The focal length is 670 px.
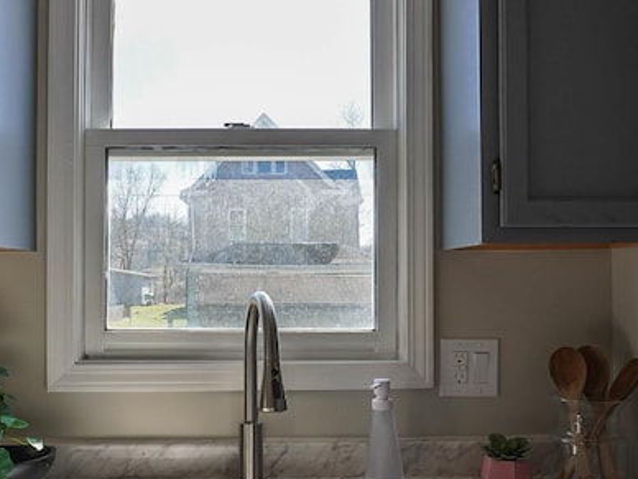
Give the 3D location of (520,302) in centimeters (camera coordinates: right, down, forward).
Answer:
(45, 14, 155)

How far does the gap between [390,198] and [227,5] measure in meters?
0.60

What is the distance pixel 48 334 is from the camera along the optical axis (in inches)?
55.4

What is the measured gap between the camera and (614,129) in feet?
4.07

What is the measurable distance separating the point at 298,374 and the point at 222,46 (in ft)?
2.60

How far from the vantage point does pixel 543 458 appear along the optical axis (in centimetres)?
150

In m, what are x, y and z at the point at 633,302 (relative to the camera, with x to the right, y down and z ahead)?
(0.66, 0.13, 1.48)

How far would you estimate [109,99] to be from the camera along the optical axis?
61.1 inches

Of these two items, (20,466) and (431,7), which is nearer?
(20,466)

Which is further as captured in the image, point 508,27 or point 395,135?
point 395,135

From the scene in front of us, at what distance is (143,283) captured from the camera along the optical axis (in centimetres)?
154

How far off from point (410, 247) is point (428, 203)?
0.11m

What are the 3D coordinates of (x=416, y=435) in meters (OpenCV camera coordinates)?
(0.22, 0.44, 1.51)

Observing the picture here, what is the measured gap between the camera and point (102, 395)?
143cm

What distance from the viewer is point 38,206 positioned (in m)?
1.44

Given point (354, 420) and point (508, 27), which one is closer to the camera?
point (508, 27)

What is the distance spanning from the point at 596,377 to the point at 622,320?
180 mm

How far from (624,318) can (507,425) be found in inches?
13.4

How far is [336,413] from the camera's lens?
58.6 inches

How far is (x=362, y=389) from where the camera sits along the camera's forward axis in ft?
4.88

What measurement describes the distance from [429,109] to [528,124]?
1.12 ft
